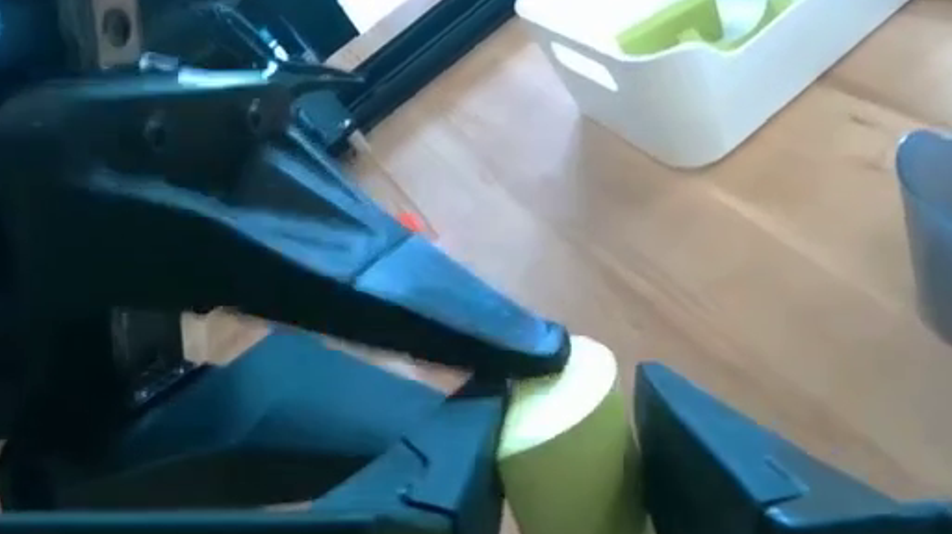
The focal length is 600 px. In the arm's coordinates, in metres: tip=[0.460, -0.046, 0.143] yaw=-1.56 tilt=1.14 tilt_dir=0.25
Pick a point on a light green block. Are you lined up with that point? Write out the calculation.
Light green block: pixel (565, 436)
Where the gripper would land if it went straight down: (574, 388)
Gap right in the image ≈ 0.003 m
Gap up in the image ≈ -0.017 m
Image right, in the arm's axes = (cos(yaw), sin(yaw)) = (cos(-1.56), sin(-1.56)) = (0.011, -1.000)
Image up, in the arm's axes = (-sin(yaw), cos(yaw)) = (1.000, 0.011)
Move = gap right × image right + gap up × image up = 0.003 × (0.011, -1.000) + (-0.017) × (1.000, 0.011) = (-0.017, -0.003) m
Goal = tip + move = (0.460, -0.046) + (-0.017, -0.003) = (0.443, -0.049) m
Distance to move = √((-0.017)² + (-0.003)²) = 0.017 m
Lined up (within 0.02 m)? 0.017 < 0.02, so yes
